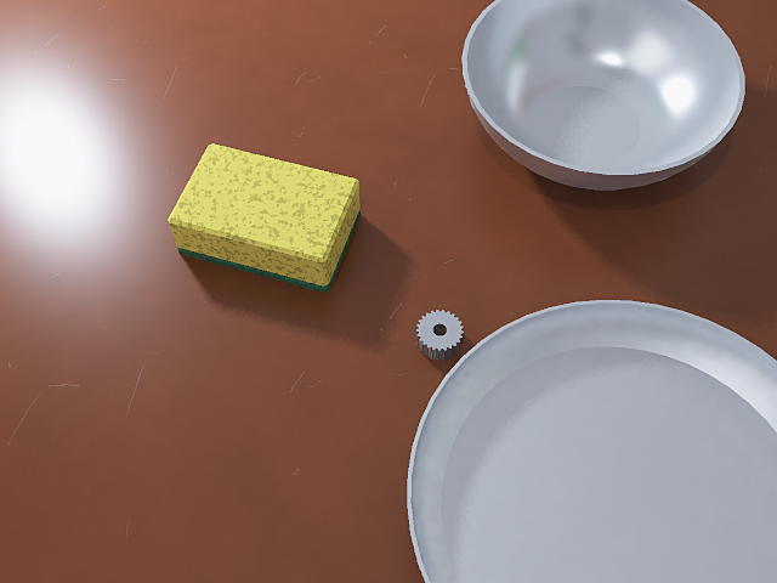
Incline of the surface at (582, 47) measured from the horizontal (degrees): 42
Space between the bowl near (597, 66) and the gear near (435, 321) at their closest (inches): 3.9
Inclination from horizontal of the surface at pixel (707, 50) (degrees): 67
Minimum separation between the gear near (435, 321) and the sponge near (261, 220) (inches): 2.3
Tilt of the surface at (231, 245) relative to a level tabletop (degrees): 90
